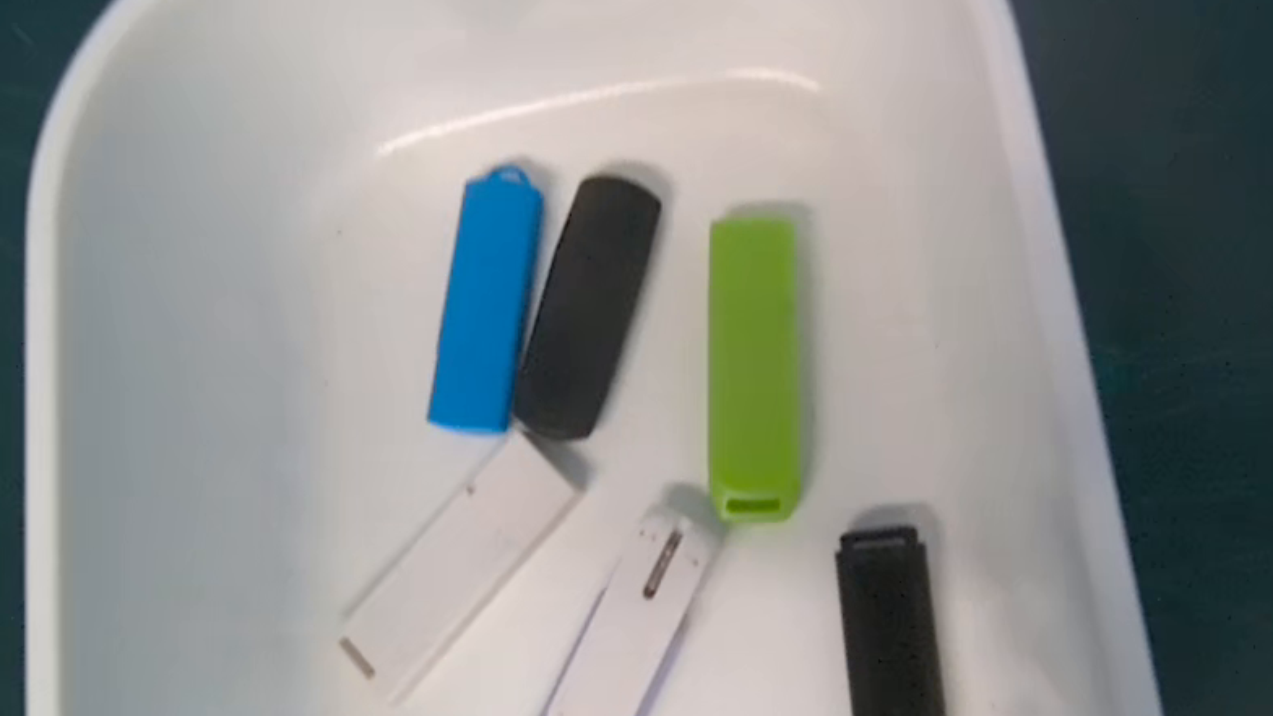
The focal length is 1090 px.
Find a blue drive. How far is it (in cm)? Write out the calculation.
Pixel: (504, 205)
Edge pixels: (465, 431), (508, 168)
Size in the image = sqrt((508 - 465)**2 + (431 - 168)**2) = 266 px
True size ~ 5.4 cm
Distance = focal length * true size / size in the image = 1090 * 5.4 / 266 = 22.1 cm
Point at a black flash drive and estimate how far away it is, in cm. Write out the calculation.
Pixel: (601, 252)
Edge pixels: (547, 438), (624, 178)
Size in the image = sqrt((624 - 547)**2 + (438 - 178)**2) = 271 px
True size ~ 5.5 cm
Distance = focal length * true size / size in the image = 1090 * 5.5 / 271 = 22.1 cm
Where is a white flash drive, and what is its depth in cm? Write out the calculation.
Pixel: (504, 508)
Edge pixels: (360, 673), (548, 458)
Size in the image = sqrt((548 - 360)**2 + (673 - 458)**2) = 286 px
True size ~ 5.7 cm
Distance = focal length * true size / size in the image = 1090 * 5.7 / 286 = 21.7 cm
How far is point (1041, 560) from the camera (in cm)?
18.2
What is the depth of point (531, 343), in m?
0.23
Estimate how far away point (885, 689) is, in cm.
21.3
